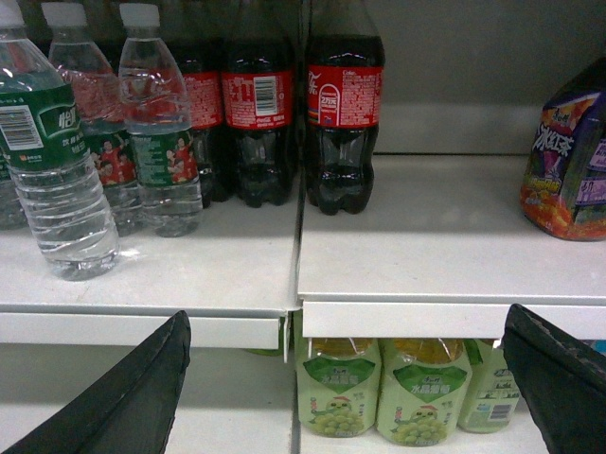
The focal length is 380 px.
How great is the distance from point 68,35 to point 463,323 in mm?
422

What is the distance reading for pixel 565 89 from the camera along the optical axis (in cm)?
37.4

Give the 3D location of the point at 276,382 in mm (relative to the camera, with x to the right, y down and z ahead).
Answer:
(-51, 214, 555)

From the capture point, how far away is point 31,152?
0.918 ft

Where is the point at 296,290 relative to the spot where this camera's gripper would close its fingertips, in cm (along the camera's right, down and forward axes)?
(-2.2, 2.6, 24.3)

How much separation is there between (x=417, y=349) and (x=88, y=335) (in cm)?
31.4

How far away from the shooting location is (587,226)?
1.249 feet

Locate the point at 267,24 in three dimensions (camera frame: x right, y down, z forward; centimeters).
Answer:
(-4.9, -24.1, 42.4)

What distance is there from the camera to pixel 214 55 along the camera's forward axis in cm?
40.1

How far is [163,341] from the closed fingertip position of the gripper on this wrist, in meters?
0.045

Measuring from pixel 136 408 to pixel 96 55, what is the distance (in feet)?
1.227

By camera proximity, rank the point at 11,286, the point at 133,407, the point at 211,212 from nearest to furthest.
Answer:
1. the point at 133,407
2. the point at 11,286
3. the point at 211,212

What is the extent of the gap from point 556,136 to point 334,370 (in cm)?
33.5

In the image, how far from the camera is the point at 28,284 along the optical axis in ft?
1.128

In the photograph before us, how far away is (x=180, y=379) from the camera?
3.67 inches

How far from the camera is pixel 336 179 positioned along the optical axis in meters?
0.421

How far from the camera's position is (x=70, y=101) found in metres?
0.291

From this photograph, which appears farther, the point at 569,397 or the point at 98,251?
the point at 98,251

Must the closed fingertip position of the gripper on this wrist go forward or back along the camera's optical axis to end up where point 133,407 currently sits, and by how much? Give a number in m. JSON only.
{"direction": "back", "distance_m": 0.030}

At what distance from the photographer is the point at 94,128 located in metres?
0.354

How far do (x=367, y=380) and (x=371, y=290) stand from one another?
0.156m

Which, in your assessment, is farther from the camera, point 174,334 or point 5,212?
point 5,212

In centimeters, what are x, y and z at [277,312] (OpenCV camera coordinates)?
(-2.8, 6.5, 32.4)

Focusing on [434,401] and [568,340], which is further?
[434,401]

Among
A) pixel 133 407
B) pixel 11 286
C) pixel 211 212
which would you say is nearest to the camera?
pixel 133 407

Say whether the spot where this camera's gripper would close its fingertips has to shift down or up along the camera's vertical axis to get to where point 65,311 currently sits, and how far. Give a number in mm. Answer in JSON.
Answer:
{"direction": "down", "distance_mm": 42}

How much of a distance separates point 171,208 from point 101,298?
0.114 m
